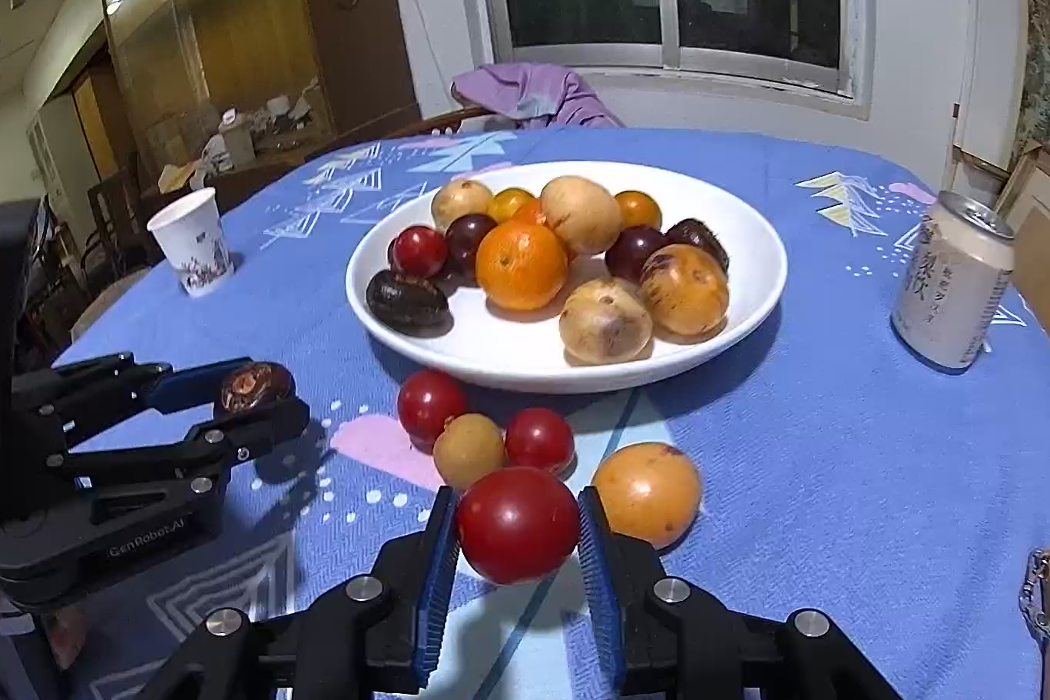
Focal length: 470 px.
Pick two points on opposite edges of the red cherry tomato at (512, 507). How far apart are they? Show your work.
Physical size ≈ 2.9 cm
Opposite edges: (500, 469), (536, 579)
Size in the image = √((536 - 500)² + (579 - 469)²) = 116 px
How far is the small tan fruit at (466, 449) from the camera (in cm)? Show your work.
Physical size ≈ 2.9 cm
Opposite edges: (436, 469), (500, 428)
Size in the image = √((500 - 436)² + (469 - 428)²) = 76 px
Distance from the camera = focal length × physical size / size in the image = 470 × 2.9 / 76 = 17.9 cm
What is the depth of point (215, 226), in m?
0.343
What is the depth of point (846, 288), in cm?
25.5
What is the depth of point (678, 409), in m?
0.203
